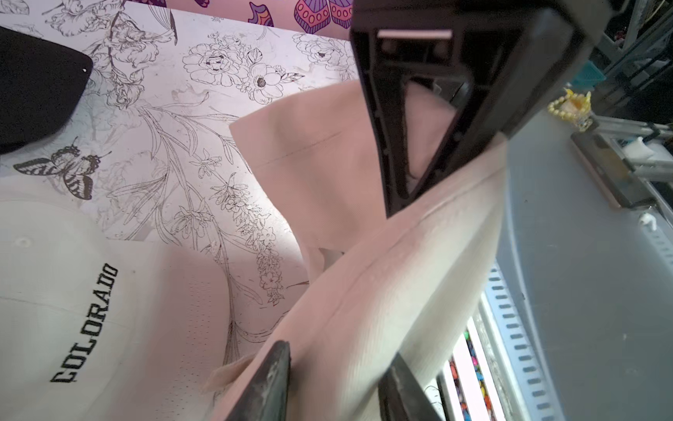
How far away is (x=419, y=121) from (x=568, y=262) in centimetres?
45.0

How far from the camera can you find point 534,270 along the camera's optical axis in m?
0.38

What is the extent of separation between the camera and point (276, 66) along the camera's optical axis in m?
0.47

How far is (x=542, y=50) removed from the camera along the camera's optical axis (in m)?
0.07

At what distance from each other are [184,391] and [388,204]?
243 mm

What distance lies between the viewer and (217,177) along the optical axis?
33.8cm

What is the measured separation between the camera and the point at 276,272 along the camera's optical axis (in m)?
0.30

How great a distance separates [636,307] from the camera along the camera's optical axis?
39.2cm

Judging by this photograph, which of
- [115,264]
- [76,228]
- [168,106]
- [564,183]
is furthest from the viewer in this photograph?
[564,183]

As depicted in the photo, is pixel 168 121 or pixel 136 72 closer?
pixel 168 121

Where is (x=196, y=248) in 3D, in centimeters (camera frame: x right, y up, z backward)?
(-15.4, -3.9, -29.0)

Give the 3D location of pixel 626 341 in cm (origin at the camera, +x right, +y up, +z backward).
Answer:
(39.5, -16.7, -35.9)

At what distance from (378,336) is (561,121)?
0.76 metres

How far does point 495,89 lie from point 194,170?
34.7 centimetres

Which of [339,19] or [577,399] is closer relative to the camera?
[577,399]

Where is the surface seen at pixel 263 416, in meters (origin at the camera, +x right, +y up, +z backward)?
(-0.017, -0.045, -0.061)

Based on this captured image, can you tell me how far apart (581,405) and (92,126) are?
67.1 centimetres

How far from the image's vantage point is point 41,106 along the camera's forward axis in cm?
29.6

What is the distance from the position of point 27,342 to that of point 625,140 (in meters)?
0.97

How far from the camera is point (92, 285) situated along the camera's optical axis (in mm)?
195

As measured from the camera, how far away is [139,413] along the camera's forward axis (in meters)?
0.22

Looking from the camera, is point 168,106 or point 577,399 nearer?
point 577,399

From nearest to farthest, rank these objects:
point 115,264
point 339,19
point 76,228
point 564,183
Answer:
point 76,228
point 115,264
point 564,183
point 339,19
